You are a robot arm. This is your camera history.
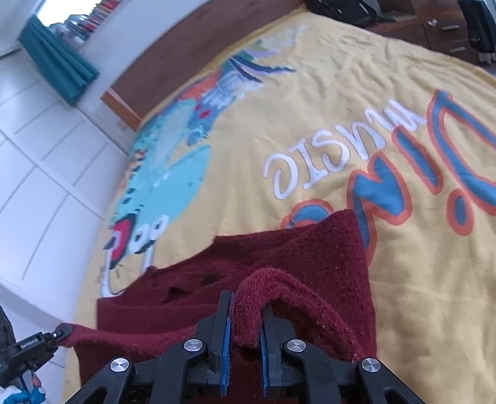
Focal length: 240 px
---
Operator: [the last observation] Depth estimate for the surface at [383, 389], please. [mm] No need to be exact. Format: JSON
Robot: {"answer_mm": 45}
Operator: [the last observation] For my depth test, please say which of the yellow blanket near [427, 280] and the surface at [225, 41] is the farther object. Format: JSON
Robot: {"answer": "surface at [225, 41]"}
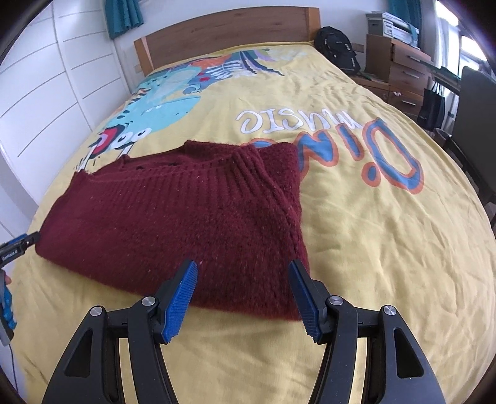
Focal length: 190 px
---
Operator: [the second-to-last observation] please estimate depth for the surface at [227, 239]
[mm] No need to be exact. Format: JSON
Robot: {"answer_mm": 324}
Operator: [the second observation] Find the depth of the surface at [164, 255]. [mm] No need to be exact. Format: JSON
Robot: {"answer_mm": 170}
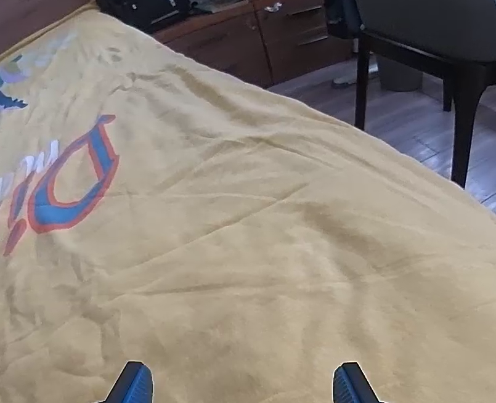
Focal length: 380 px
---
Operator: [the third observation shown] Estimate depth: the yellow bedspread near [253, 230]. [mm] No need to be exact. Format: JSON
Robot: {"answer_mm": 291}
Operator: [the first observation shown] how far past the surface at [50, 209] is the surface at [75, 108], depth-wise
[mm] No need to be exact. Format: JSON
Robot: {"answer_mm": 444}
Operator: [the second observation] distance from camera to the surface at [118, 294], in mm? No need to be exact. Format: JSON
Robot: {"answer_mm": 189}
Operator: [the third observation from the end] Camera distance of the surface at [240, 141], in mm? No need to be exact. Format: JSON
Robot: {"answer_mm": 551}
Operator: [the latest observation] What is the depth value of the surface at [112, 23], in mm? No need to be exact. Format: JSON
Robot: {"answer_mm": 1297}
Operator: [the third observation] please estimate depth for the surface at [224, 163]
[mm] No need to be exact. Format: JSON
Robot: {"answer_mm": 372}
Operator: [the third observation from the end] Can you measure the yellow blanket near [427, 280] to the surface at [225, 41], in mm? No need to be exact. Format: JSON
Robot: {"answer_mm": 1576}
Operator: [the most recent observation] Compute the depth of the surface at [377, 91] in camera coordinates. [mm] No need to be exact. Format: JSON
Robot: {"answer_mm": 1519}
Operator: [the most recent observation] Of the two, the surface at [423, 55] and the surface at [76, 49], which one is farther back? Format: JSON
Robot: {"answer": "surface at [76, 49]"}
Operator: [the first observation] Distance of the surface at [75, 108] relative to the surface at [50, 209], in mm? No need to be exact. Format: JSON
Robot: {"answer_mm": 963}
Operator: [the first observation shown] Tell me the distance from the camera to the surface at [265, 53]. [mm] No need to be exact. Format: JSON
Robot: {"answer_mm": 969}
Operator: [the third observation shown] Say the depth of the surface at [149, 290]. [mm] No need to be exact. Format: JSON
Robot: {"answer_mm": 265}
